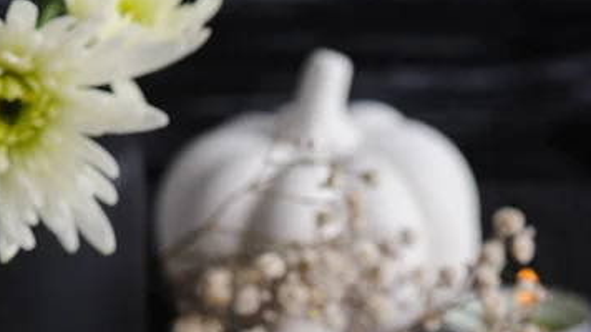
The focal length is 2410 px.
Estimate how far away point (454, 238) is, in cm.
70.6
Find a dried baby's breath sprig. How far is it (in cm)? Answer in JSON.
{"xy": [366, 322], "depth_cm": 68.7}
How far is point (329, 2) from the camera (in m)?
0.947
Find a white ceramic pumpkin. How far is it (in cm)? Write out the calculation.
Location: (301, 170)
Edges: (161, 186), (473, 183)
Span in the image = √((473 − 161)² + (186 − 183)²) = 312 px
Actual span ≈ 9.0 cm
Distance from the camera = focal length × actual span / span in the image = 2410 × 9.0 / 312 = 69.5 cm
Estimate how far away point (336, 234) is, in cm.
67.4
